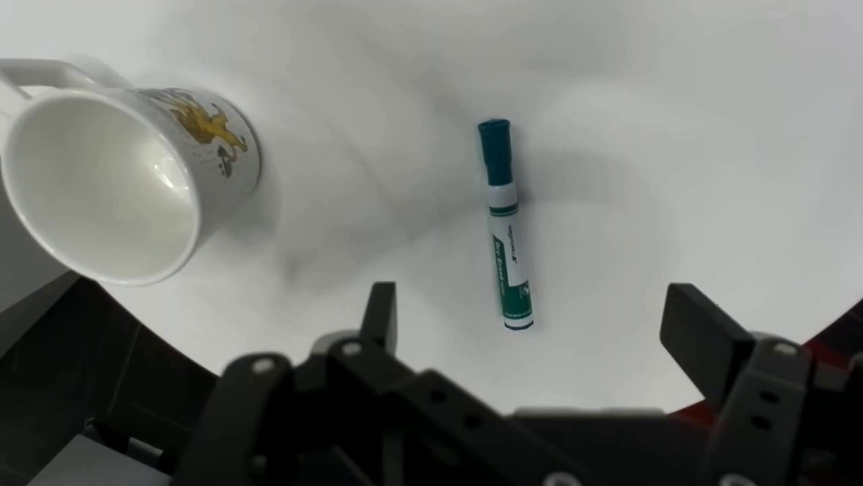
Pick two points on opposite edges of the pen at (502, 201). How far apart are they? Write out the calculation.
Actual size ≈ 13.5 cm
Endpoints: (492, 119), (518, 330)
Size in the image = sqrt((518 - 492)^2 + (330 - 119)^2) = 213 px
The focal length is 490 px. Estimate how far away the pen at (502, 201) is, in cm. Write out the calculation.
Distance = focal length * actual size / size in the image = 490 * 13.5 / 213 = 31.1 cm
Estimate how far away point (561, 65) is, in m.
0.269
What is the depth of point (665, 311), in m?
0.159
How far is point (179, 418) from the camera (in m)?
1.343
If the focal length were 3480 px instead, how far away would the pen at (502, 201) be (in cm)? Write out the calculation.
Distance = focal length * actual size / size in the image = 3480 * 13.5 / 213 = 220.6 cm
